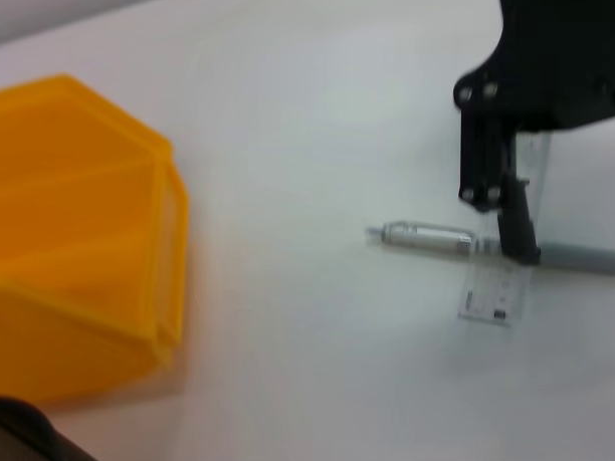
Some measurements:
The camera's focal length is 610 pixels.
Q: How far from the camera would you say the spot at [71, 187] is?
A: 14.3 inches
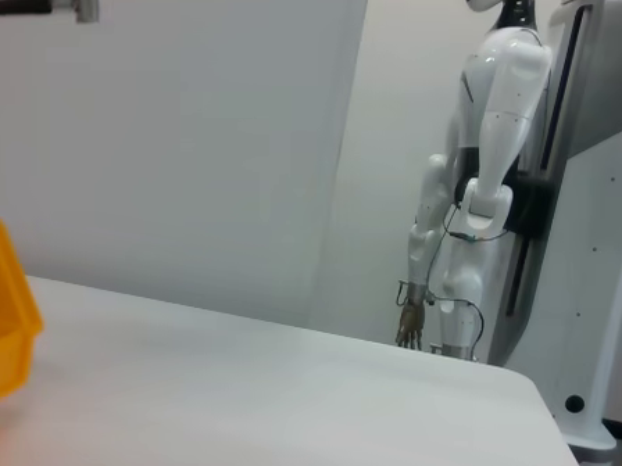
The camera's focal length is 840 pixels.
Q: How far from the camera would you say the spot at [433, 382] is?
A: 28.2 inches
